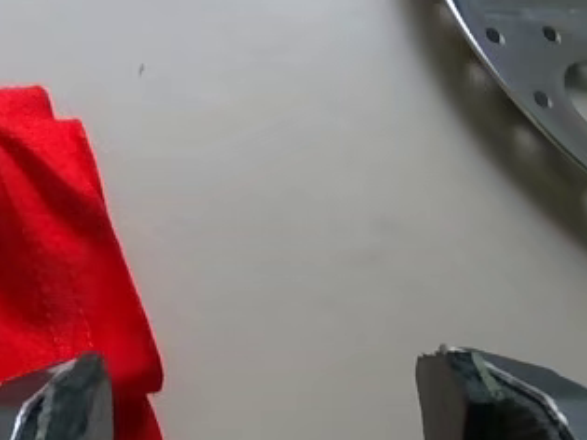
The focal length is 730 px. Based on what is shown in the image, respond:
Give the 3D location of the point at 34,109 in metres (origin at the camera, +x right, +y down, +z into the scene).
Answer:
(-0.047, -0.020, 0.131)

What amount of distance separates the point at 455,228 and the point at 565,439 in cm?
9.4

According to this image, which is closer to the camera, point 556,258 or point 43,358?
point 43,358

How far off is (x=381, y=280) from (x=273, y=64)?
0.175 feet

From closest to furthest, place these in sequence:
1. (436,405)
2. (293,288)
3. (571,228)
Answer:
(436,405), (293,288), (571,228)

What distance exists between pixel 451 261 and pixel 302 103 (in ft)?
0.153

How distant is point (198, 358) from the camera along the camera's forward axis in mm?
127

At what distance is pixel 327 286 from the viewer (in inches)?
5.69

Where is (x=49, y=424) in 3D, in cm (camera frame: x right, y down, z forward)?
(-2.5, 2.1, 7.2)

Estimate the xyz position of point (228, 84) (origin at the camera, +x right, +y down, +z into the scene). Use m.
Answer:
(-0.014, -0.028, 0.158)

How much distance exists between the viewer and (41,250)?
11.9 centimetres

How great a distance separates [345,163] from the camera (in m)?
0.161

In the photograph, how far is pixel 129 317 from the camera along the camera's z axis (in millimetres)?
120

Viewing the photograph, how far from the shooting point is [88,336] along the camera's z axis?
11.7 cm

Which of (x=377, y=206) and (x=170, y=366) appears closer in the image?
(x=170, y=366)

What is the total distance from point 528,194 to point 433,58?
0.040m

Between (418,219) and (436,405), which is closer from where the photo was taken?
(436,405)

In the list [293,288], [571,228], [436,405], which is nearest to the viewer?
[436,405]

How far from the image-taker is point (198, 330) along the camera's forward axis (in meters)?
0.129

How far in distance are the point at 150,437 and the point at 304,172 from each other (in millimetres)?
65

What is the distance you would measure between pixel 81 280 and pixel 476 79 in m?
0.113

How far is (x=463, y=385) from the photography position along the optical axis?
8.7 cm

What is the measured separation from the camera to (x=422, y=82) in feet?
0.591
